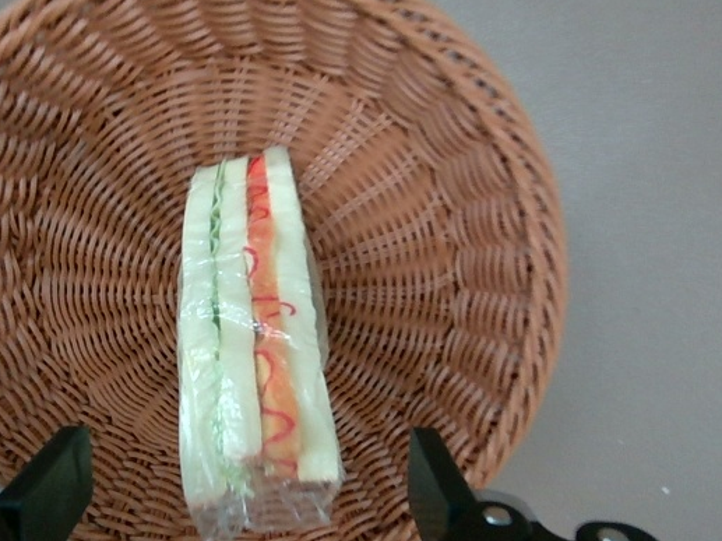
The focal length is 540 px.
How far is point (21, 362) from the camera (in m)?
0.282
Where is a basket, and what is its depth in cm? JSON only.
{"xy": [24, 169], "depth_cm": 26.5}
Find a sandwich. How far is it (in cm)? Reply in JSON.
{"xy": [254, 352], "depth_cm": 18.6}
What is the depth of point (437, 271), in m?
0.269
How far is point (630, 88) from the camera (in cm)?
25.2
